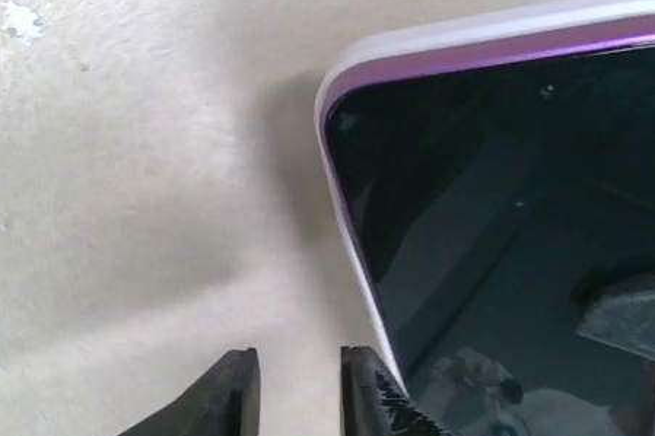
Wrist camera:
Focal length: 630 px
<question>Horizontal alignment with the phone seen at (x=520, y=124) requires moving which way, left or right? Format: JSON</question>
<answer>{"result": "right"}</answer>
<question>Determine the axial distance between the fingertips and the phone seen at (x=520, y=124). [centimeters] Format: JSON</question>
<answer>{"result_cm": 1.3}</answer>
